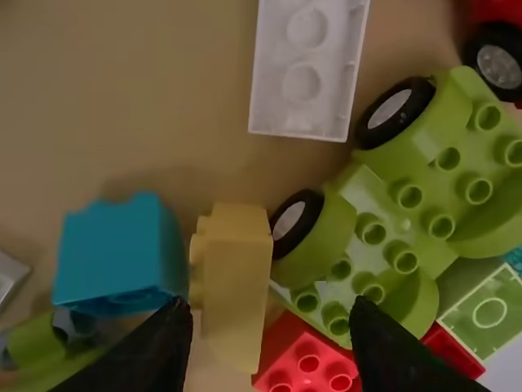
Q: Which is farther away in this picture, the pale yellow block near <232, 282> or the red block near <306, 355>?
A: red block
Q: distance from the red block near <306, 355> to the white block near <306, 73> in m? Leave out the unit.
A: 0.101
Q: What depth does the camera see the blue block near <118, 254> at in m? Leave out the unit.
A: 0.095
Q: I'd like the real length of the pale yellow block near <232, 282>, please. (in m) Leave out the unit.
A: 0.052
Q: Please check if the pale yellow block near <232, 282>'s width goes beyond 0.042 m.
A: no
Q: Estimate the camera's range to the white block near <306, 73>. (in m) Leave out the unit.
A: 0.101
